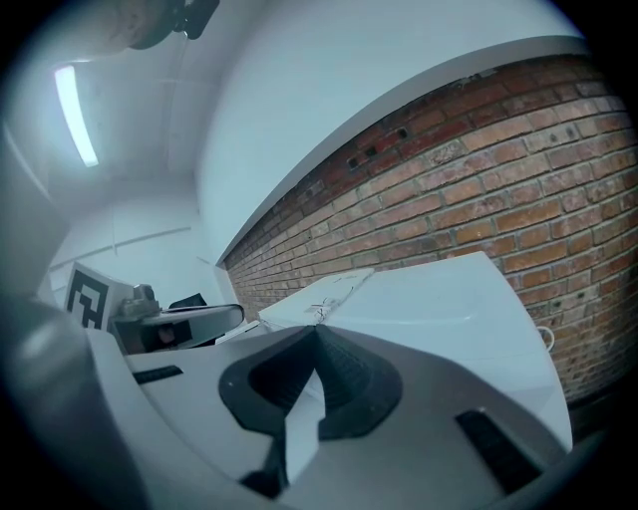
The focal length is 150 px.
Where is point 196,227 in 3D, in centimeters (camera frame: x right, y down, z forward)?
(-202.7, -40.7, 208.5)

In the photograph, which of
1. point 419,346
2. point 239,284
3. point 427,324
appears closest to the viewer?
point 419,346

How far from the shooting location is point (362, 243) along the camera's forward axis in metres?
0.56

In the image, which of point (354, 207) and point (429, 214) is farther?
point (354, 207)

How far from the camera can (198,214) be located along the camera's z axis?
83.60 inches

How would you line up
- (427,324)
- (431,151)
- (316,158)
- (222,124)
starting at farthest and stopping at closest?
1. (222,124)
2. (316,158)
3. (431,151)
4. (427,324)

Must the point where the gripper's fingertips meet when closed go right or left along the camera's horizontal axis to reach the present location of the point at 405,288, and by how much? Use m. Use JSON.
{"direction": "right", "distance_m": 0.152}

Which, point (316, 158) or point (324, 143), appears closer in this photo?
point (324, 143)

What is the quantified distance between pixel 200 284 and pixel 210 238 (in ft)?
2.65

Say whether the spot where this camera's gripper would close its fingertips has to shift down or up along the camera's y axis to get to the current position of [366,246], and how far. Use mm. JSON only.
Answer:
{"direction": "up", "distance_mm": 74}

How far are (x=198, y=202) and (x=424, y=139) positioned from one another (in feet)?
9.53

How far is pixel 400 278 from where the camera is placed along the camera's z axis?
285mm

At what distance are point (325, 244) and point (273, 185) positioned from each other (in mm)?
351

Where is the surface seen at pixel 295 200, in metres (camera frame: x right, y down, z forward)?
(-0.122, -0.264, 0.746)

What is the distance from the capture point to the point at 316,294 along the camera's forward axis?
0.35 m

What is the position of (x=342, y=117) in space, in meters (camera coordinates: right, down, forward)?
(0.066, -0.384, 0.341)

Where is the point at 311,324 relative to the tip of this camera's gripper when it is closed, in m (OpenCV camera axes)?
(-0.005, 0.059, 0.114)

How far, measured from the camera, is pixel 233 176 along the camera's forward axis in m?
0.89

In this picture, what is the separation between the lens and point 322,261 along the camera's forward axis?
2.382 ft

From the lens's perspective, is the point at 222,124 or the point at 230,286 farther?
the point at 230,286

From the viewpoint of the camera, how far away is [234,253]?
165.7 cm

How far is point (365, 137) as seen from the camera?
0.44m

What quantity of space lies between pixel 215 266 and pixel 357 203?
246.4 centimetres

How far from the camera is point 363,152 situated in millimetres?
462

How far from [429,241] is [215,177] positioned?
5.462 ft

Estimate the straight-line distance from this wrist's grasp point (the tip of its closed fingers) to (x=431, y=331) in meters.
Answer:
0.12

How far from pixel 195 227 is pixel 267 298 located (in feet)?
6.33
